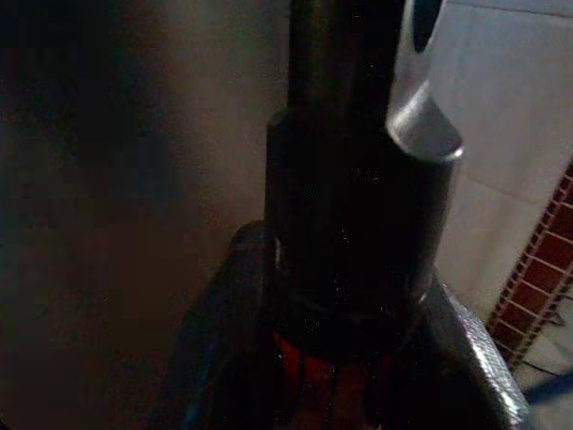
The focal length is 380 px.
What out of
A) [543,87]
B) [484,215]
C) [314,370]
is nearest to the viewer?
[314,370]

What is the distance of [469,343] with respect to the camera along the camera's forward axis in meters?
0.06

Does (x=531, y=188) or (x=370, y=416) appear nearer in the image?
(x=370, y=416)

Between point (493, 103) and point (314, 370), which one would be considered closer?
point (314, 370)

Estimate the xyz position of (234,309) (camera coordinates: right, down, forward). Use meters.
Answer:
(-0.009, 0.016, 0.064)

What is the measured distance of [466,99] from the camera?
0.53m

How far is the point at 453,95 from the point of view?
1.792 feet

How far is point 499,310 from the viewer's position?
2.091ft

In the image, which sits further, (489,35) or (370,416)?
(489,35)

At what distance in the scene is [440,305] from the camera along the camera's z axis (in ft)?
0.21

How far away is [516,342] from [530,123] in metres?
0.37

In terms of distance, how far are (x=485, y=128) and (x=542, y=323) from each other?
0.32 m

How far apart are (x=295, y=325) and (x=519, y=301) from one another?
664 millimetres

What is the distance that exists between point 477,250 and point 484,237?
0.099 ft

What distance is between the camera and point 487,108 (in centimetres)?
51.8

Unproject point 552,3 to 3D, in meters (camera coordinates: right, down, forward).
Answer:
(0.295, -0.235, 0.419)

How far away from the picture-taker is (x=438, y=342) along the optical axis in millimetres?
60

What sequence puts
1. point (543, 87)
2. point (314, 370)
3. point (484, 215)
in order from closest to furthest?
point (314, 370) → point (543, 87) → point (484, 215)

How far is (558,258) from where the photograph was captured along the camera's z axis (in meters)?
0.53

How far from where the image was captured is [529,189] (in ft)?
1.71

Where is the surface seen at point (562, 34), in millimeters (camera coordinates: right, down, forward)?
(309, -203, 424)

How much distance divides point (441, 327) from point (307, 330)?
0.02 meters

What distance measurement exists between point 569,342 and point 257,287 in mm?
1074
